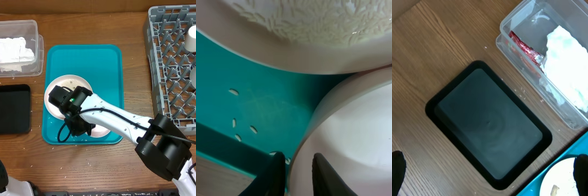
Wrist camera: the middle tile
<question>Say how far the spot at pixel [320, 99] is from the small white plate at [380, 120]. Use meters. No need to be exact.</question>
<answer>0.04 metres</answer>
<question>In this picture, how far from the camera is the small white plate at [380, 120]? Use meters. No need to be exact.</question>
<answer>0.12 metres</answer>
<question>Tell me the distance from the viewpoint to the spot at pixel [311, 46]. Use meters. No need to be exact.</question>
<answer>0.10 metres</answer>
